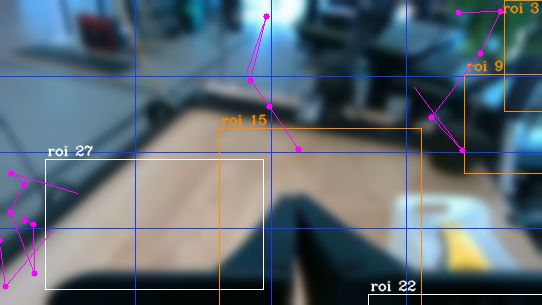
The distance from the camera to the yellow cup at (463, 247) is 1.3 feet.
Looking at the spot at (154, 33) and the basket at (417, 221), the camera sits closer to the basket at (417, 221).
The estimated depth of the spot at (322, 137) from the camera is 2.5 feet.
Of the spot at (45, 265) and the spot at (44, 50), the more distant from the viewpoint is the spot at (44, 50).
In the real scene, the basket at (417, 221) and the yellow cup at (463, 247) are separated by 0.2 feet, point to point.
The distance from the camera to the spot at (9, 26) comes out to 15.2 feet.
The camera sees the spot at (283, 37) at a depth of 16.4 feet.
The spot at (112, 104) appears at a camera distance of 9.5 feet.
